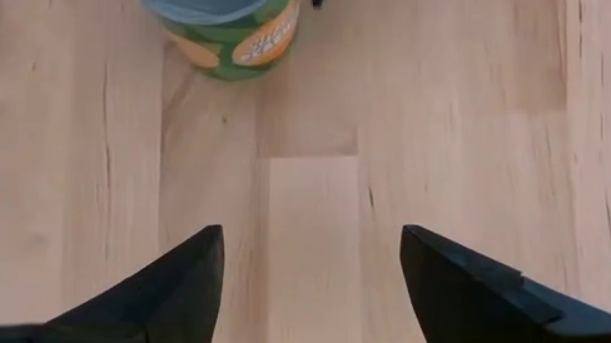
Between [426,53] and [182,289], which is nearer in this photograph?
[182,289]

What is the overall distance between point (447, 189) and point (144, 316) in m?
0.154

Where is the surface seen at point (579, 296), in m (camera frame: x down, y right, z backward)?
(0.053, 0.116, -0.180)

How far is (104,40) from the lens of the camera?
0.195m

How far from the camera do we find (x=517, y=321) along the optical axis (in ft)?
0.216

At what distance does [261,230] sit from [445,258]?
4.32 inches

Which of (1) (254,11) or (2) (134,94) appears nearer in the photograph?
(1) (254,11)

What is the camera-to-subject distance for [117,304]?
0.205ft

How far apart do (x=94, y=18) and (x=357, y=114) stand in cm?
13.9

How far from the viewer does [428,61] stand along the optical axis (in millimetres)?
192

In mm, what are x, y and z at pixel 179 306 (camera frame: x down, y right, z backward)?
(23, -22, -70)

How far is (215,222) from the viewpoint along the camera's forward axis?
18.5 centimetres

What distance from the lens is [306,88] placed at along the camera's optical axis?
7.53 inches

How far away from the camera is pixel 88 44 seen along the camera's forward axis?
19.5 cm

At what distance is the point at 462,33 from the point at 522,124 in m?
0.050

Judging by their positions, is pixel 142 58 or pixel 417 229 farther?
pixel 142 58

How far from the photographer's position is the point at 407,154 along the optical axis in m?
0.188

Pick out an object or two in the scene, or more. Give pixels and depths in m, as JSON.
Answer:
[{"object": "can", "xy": [215, 5], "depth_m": 0.140}]
